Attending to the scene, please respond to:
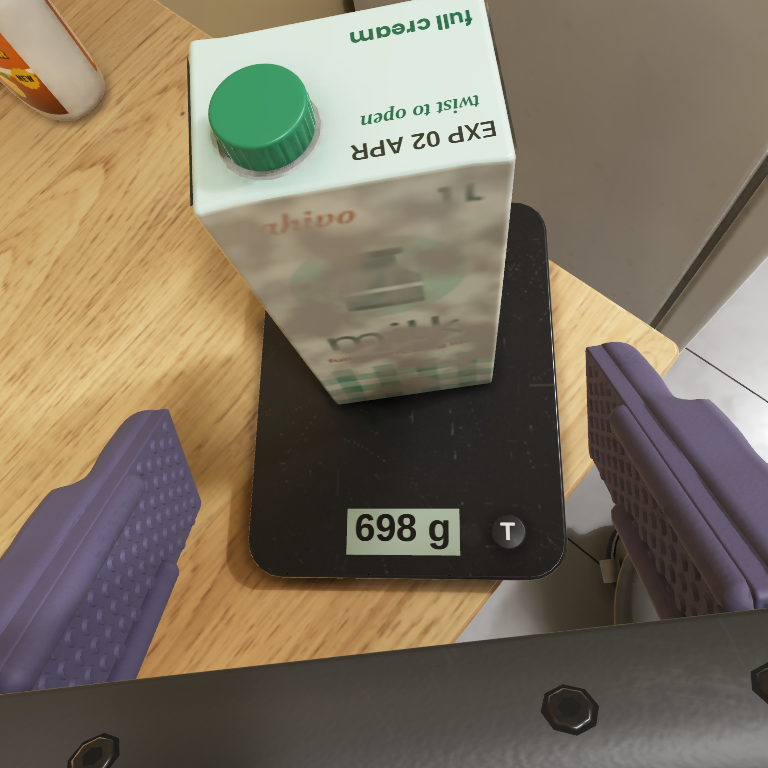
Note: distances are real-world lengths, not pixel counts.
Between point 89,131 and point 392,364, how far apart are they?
0.322 meters

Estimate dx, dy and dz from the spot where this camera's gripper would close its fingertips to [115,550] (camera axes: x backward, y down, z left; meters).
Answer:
(0.035, 0.020, 0.048)

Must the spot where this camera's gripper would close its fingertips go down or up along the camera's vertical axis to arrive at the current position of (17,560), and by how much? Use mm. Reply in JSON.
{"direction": "down", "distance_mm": 18}

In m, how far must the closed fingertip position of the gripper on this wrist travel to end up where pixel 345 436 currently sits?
0.213

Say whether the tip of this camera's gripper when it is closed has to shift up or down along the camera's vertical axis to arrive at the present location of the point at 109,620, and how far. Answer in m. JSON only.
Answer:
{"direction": "down", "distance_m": 0.030}

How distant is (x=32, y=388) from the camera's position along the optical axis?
419 mm

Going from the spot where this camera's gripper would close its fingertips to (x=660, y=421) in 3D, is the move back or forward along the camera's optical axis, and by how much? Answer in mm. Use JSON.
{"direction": "back", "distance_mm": 42}

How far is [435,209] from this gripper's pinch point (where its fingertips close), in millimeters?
74

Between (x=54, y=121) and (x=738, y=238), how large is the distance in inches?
26.22

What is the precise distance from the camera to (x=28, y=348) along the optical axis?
428 mm

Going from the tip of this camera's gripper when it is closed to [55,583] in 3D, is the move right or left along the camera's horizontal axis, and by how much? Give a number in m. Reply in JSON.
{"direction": "left", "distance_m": 0.050}

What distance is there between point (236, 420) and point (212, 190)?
0.762 ft

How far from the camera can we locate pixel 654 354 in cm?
37.4

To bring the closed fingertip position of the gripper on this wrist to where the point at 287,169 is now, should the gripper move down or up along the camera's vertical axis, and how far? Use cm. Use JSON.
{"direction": "up", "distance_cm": 6.9}

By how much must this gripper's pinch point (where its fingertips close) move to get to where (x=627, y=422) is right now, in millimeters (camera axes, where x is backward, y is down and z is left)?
(39, -4, -43)

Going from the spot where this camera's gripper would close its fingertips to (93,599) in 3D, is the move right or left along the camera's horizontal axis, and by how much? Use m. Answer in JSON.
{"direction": "left", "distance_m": 0.048}

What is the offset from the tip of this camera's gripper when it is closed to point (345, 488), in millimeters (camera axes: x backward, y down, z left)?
(-203, 46, 20)

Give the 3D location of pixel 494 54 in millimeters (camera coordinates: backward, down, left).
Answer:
(-182, -92, -31)

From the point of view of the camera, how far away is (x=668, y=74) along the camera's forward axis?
1.956 ft

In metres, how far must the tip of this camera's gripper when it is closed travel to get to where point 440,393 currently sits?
0.214
